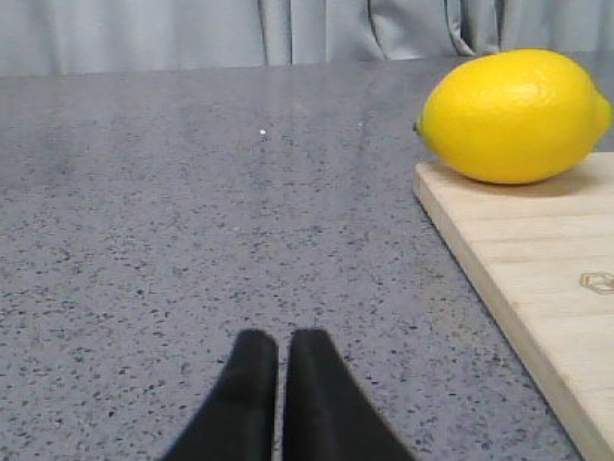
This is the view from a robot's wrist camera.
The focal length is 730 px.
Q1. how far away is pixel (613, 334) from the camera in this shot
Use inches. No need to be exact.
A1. About 10 inches

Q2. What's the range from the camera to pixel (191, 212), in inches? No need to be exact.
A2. About 16 inches

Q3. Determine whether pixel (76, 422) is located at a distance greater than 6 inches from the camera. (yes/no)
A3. Yes

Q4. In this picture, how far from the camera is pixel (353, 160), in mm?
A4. About 467 millimetres

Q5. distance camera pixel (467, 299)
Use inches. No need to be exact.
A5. About 12 inches

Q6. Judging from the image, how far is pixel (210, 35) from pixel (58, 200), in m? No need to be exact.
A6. About 0.32 metres

